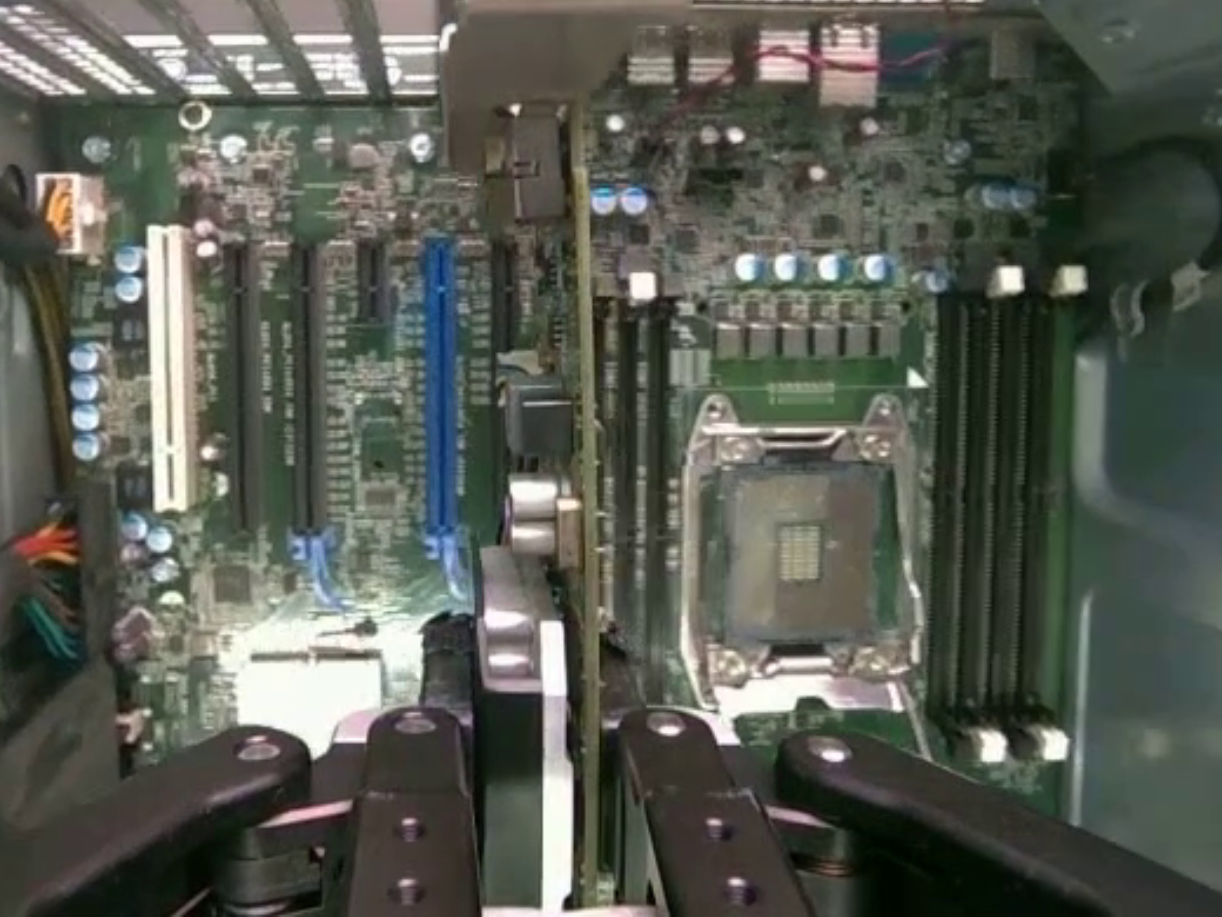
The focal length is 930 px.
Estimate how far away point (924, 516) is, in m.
0.30
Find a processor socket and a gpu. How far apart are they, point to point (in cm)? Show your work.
Processor socket: at (793, 563), depth ≈ 29.8 cm
Gpu: at (520, 659), depth ≈ 12.1 cm
Gap in the image plane ≈ 10.0 cm
Depth gap = 29.8 - 12.1 = 17.7 cm
Total distance = √(gap in the image plane² + depth gap²) = √(10.0² + 17.7²) = 20.3 cm
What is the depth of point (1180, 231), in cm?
25.5
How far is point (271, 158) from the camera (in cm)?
28.7
